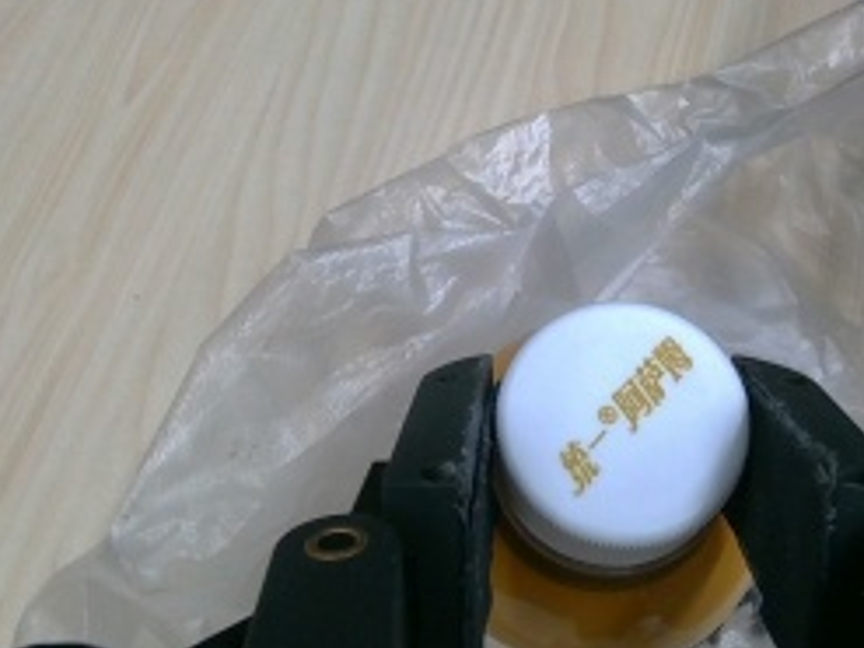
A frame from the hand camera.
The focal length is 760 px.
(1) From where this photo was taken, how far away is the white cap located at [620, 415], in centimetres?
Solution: 9.3 cm
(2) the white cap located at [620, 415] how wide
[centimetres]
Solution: 3.1 cm
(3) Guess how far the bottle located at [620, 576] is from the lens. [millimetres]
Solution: 97 mm
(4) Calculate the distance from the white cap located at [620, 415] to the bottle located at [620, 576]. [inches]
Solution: 0.8 in
